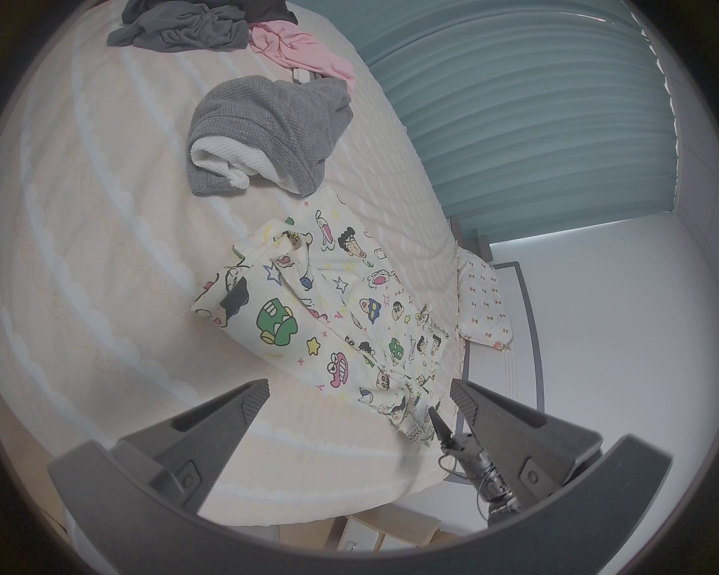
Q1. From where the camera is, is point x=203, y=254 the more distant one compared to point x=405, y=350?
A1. nope

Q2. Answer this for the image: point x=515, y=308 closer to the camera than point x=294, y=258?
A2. nope

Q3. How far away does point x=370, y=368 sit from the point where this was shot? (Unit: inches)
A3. 12.2 inches.

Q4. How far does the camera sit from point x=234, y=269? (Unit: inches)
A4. Somewhere near 6.2 inches.

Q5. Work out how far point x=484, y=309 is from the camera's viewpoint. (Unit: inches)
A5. The camera is 39.5 inches from point x=484, y=309.

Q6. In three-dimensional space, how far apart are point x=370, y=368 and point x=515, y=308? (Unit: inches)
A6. It's about 50.0 inches.

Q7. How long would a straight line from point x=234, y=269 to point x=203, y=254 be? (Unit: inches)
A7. About 1.4 inches apart.

